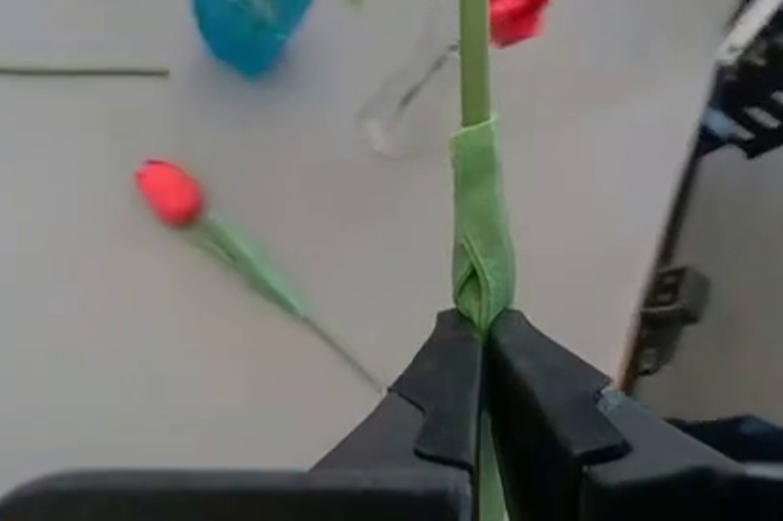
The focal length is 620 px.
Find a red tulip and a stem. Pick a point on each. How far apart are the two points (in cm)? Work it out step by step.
Red tulip: pixel (170, 189), depth ~ 41.2 cm
Stem: pixel (477, 23), depth ~ 10.2 cm
Gap in the image plane ~ 17.6 cm
Depth gap = 41.2 - 10.2 = 31.0 cm
Distance = sqrt(gap in the image plane**2 + depth gap**2) = sqrt(17.6**2 + 31.0**2) = 35.6 cm
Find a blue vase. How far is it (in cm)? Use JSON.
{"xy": [249, 19], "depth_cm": 40.5}
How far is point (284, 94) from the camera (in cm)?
48.8
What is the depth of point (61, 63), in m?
0.433
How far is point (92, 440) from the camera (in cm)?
37.9
